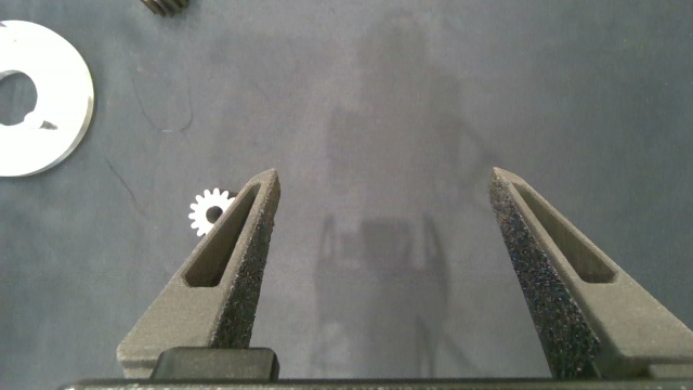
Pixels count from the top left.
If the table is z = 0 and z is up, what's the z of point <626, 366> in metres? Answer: About 0.232 m
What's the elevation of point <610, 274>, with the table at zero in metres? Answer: About 0.214 m
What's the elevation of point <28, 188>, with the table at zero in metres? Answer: About 0.000 m
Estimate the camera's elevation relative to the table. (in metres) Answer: About 0.298 m
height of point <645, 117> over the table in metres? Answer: About 0.000 m
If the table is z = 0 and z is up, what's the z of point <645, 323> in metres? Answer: About 0.227 m
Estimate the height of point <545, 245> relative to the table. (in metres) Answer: About 0.207 m
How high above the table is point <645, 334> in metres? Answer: About 0.229 m
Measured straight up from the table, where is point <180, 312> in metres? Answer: About 0.227 m
